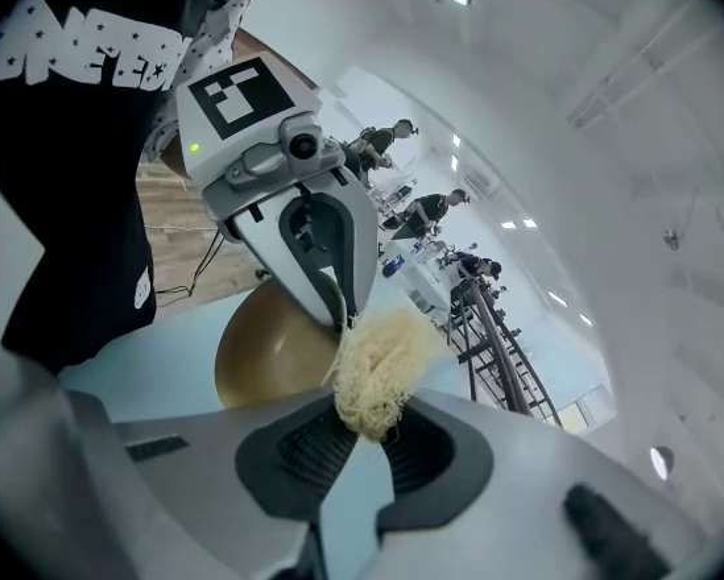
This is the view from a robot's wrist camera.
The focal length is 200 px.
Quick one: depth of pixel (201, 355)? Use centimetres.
31.7
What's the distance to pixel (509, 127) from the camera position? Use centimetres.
171.7
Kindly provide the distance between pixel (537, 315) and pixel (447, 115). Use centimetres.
621.7
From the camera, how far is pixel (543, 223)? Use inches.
77.5
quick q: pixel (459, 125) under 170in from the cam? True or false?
True
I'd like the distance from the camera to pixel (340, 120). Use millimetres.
3121
